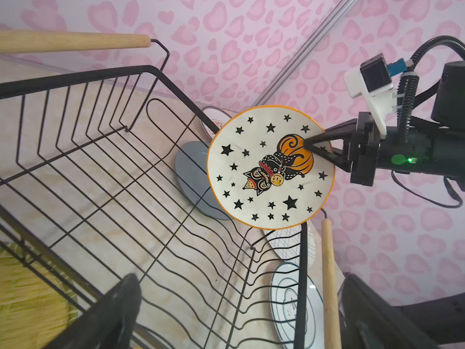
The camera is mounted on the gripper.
- If you were moving the dish rack at (x=63, y=147) instead, would you move it left or right, as the camera sees it, to put it dead centre?
= right
- Suppose a camera move to centre the dish rack at (x=63, y=147) is too large. Which side of centre will the dish rack at (x=63, y=147) end up on, right or left?
= right
